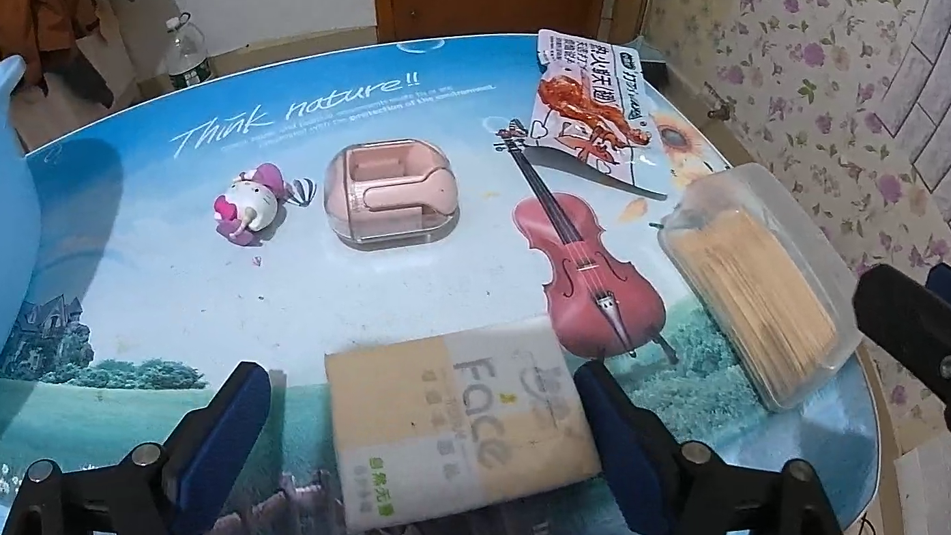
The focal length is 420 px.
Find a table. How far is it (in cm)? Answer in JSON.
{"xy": [149, 306], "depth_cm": 14.0}
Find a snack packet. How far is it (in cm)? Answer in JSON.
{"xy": [593, 103], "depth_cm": 20.6}
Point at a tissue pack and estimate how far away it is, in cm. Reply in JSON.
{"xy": [461, 431], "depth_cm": 9.0}
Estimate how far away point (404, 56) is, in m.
0.256
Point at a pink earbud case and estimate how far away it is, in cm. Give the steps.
Position in the image: (391, 190)
Edge pixels: (323, 200), (458, 187)
Size in the image = sqrt((458 - 323)^2 + (200 - 187)^2) = 136 px
Physical size: about 4.7 cm
Distance = focal length * physical size / size in the image = 420 * 4.7 / 136 = 14.5 cm
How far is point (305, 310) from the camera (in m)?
0.138
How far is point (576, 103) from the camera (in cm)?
19.9
